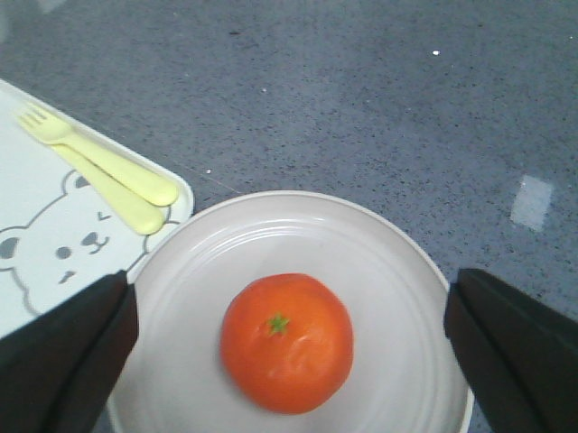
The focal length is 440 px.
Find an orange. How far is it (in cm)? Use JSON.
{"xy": [285, 331], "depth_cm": 21.0}
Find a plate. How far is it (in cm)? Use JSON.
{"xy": [406, 385], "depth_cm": 24.5}
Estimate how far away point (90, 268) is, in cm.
29.1
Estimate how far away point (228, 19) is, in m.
0.474
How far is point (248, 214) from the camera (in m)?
0.293
